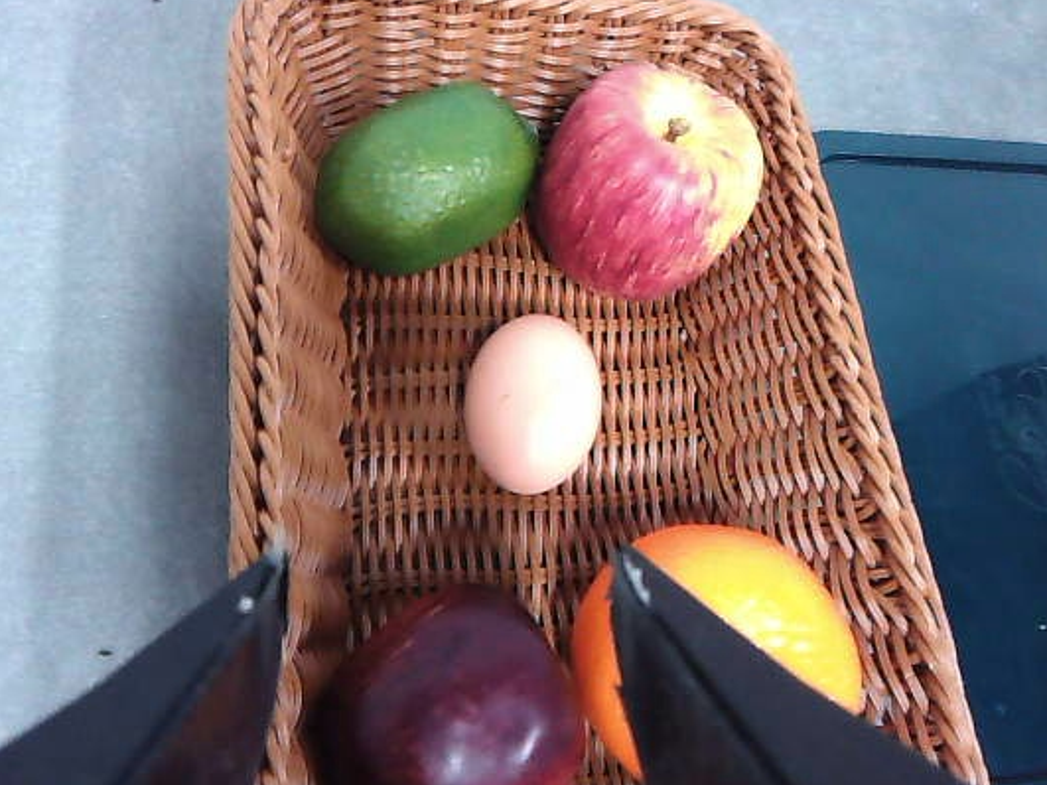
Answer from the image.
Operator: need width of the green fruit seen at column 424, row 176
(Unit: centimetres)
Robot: 5.3 centimetres
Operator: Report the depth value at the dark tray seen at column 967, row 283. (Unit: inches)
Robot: 15.1 inches
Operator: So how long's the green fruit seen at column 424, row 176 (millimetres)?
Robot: 78 millimetres
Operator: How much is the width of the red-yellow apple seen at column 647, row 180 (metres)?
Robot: 0.069 metres
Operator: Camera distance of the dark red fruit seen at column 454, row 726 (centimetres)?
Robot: 21.4 centimetres
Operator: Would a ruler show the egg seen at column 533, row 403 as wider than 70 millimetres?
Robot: No
